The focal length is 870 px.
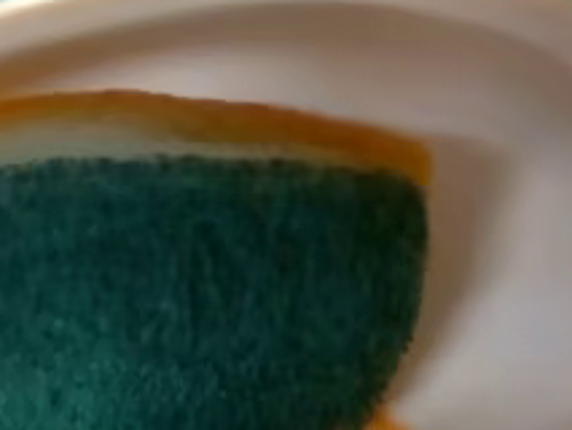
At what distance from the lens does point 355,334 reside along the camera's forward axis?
0.081 metres

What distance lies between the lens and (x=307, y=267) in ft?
0.254

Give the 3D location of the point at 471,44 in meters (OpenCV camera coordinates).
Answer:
(0.018, -0.017, 0.093)

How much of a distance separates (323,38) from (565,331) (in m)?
0.052

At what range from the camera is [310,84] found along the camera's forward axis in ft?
0.321

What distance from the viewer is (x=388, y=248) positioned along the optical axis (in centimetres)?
8.1

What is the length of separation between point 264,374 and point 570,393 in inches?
2.29

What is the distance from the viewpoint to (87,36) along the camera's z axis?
9.0 centimetres

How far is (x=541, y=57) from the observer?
9.4 centimetres

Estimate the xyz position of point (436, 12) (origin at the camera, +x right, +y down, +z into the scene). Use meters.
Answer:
(0.014, -0.019, 0.090)

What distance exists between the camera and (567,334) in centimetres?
11.8

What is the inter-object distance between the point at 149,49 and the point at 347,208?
0.030m

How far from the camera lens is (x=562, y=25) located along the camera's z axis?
0.297 ft

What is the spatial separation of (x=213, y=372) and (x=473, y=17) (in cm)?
4.3

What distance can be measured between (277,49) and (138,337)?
0.036m

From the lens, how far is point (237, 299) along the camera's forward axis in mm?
76

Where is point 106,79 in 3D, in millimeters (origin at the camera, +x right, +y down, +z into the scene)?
(-20, -15, 94)
